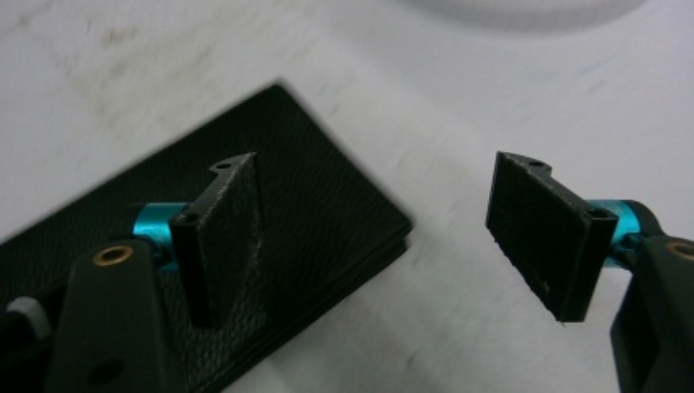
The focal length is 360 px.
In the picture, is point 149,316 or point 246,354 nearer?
point 149,316

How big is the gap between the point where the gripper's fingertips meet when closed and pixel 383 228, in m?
0.021

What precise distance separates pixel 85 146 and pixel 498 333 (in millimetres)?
200

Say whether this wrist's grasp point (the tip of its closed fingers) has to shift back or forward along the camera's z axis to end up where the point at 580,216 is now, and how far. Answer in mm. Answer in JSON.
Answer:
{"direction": "back", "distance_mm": 42}

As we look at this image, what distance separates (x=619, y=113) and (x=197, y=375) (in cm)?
19.4

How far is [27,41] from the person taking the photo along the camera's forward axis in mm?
217

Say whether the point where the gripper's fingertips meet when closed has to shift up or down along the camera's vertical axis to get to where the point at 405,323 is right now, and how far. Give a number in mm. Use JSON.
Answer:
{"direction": "down", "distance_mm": 37}

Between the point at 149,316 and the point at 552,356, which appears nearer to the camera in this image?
the point at 149,316

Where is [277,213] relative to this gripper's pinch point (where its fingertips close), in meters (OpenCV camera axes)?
(-0.035, 0.000, 0.021)

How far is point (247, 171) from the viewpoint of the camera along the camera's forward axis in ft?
0.323

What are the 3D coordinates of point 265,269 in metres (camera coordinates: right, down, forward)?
(-0.027, 0.025, 0.120)

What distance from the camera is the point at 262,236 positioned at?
0.415 feet

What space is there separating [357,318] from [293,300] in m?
0.023

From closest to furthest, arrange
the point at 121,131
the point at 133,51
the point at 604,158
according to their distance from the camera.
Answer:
the point at 604,158
the point at 121,131
the point at 133,51

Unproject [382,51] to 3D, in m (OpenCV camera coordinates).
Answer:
(0.018, -0.075, 0.184)

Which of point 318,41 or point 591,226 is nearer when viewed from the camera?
point 591,226

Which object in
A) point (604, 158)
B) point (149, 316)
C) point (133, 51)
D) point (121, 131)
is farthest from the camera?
point (133, 51)

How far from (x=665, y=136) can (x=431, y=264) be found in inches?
4.47

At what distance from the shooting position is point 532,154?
0.148 metres

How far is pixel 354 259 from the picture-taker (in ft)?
0.417

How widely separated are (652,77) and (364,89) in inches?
5.16

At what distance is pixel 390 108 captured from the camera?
166 mm

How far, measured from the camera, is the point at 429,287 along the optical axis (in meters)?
0.127

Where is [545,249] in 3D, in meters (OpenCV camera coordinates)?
(0.046, 0.012, 0.082)

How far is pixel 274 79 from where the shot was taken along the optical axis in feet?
0.597

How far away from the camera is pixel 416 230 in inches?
5.41
